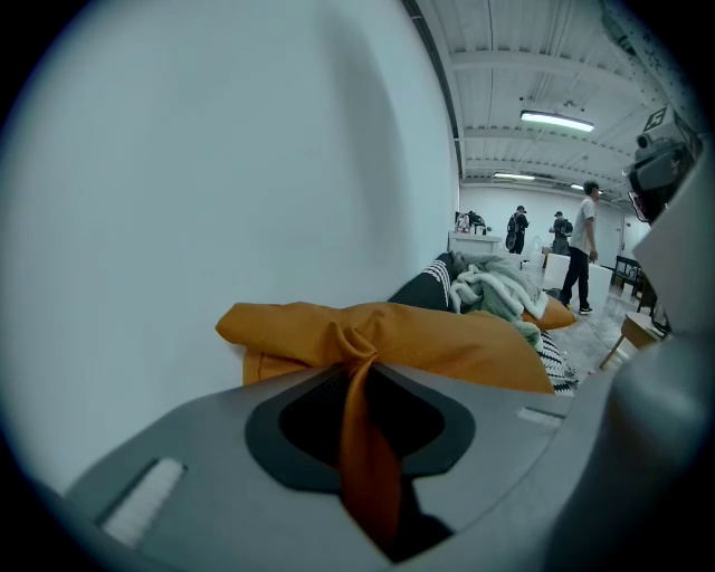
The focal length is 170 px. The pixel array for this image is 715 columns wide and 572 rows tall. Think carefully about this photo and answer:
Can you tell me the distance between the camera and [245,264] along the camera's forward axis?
0.382 ft

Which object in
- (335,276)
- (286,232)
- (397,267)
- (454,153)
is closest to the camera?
(286,232)

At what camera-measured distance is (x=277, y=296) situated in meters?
0.144

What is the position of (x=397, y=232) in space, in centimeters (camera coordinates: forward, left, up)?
(36.9, -9.2, 11.3)

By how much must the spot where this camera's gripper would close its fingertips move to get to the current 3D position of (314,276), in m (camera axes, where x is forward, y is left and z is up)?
(0.071, 0.054, 0.060)

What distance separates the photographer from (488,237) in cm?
127.1

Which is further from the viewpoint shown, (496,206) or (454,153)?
(496,206)

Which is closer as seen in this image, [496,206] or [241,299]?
[241,299]

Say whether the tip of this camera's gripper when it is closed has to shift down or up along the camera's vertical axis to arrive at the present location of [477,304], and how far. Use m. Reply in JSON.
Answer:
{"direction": "down", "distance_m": 0.040}

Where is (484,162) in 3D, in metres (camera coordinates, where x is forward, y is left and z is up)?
(3.454, -3.592, 3.386)

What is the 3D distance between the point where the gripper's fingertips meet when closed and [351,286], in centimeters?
14.1

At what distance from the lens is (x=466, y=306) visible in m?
0.669

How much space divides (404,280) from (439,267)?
0.995 ft

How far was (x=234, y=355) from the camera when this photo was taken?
11.2 cm

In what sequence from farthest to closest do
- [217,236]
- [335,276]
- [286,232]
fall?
[335,276] → [286,232] → [217,236]

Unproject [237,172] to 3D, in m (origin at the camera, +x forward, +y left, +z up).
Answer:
(0.097, 0.089, 0.082)

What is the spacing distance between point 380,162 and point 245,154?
251mm

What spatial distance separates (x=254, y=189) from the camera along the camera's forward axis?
0.112 metres

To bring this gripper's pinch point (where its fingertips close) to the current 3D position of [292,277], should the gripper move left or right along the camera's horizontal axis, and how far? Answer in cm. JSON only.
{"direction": "left", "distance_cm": 7.0}

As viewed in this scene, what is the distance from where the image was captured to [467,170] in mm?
4090

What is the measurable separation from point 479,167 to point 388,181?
5.726 metres

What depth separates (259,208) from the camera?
119mm

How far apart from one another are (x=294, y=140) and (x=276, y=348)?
18.7cm

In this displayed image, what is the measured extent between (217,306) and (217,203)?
7.3 centimetres

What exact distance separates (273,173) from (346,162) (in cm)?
11.7

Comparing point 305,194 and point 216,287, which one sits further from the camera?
point 305,194

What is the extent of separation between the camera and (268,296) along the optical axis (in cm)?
13.6
